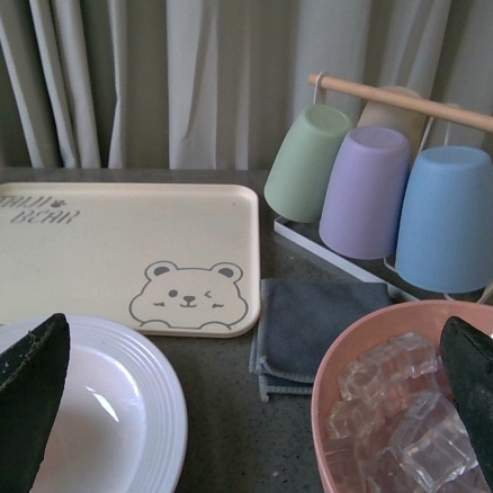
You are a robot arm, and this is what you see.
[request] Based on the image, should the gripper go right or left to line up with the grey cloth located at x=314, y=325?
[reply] Right.
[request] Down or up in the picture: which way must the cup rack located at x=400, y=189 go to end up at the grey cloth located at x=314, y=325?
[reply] Down.
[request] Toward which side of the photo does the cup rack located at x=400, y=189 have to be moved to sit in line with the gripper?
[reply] Left.
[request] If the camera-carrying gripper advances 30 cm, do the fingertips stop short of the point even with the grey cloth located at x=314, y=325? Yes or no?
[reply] No.
